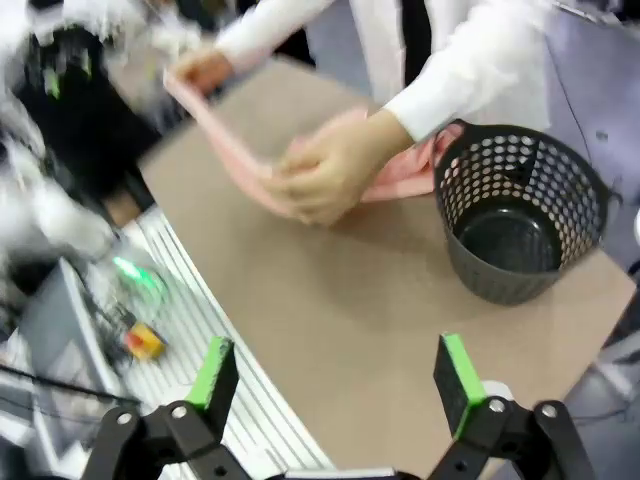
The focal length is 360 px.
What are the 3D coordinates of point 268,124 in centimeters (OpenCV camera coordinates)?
(-14.1, -32.2, 92.3)

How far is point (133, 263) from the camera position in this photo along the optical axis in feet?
3.173

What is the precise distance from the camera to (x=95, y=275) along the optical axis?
39.15 inches

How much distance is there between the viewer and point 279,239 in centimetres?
74.2

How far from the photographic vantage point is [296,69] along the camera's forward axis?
1011mm

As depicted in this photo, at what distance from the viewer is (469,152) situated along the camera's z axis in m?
0.499

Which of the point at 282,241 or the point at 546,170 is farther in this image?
the point at 282,241

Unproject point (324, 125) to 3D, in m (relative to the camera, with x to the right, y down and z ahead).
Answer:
(0.007, -0.293, 0.854)

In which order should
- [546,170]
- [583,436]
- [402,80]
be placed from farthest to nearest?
[583,436] → [402,80] → [546,170]

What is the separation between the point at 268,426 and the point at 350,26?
2855 millimetres

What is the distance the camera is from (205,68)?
23.30 inches

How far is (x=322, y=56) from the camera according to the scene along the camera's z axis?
8.052ft

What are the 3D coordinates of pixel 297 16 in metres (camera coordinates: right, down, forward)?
(-0.047, -0.447, 0.610)

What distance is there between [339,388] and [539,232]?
44.7 centimetres

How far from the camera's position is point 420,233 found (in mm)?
653

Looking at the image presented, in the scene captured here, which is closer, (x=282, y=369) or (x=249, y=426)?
(x=282, y=369)

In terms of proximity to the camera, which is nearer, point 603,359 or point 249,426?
point 249,426

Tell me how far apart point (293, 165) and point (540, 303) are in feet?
1.499

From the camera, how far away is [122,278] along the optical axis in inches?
37.48

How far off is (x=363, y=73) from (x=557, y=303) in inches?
83.45

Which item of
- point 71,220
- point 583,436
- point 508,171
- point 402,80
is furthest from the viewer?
point 583,436

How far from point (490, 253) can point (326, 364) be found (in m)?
0.345

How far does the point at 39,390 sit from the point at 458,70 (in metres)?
1.366
